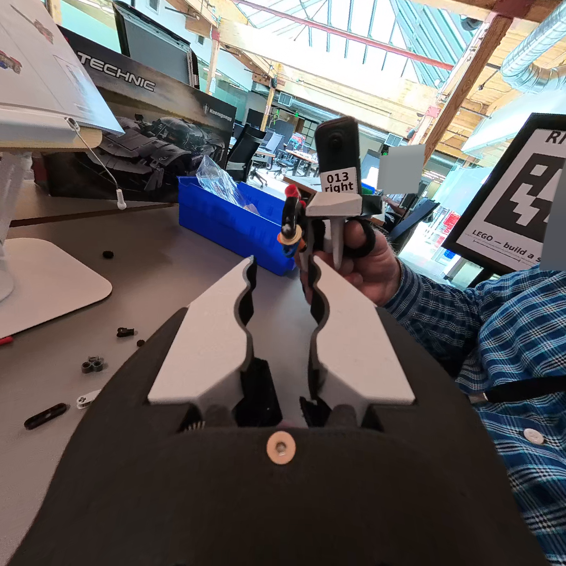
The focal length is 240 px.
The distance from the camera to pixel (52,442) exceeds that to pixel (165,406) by 11 centimetres.
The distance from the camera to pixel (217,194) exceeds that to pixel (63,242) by 14 centimetres.
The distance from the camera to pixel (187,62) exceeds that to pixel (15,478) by 58 centimetres.
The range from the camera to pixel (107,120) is 31 centimetres.
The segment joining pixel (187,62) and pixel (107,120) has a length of 64 centimetres.
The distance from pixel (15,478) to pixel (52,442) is 2 centimetres.
